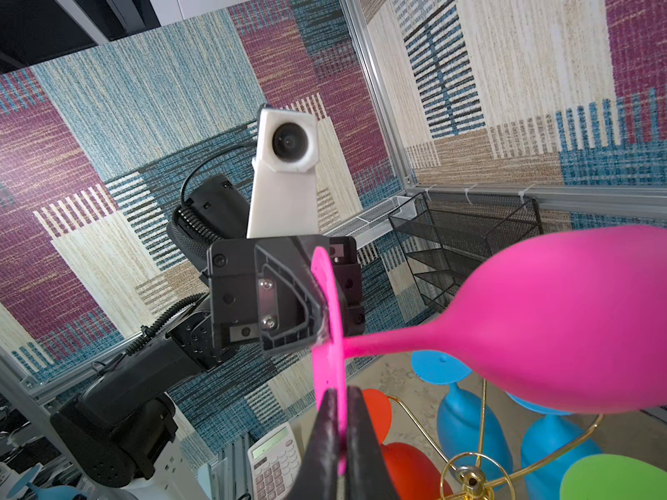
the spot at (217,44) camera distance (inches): 25.2
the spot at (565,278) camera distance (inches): 4.3
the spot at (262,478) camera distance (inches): 26.4
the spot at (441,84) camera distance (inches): 22.9
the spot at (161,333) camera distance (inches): 11.7
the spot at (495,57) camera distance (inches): 18.0
